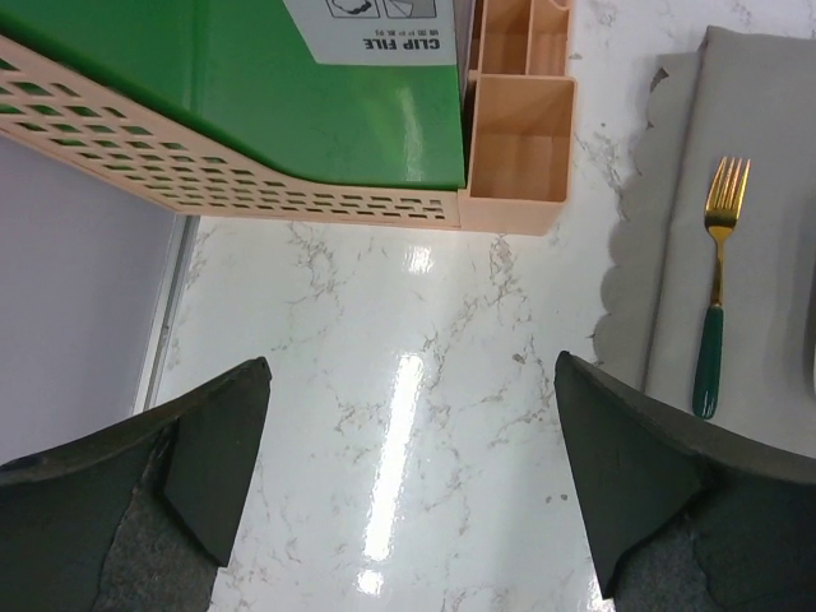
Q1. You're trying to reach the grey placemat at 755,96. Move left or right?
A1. right

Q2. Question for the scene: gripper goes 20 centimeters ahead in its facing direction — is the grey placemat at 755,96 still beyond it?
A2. yep

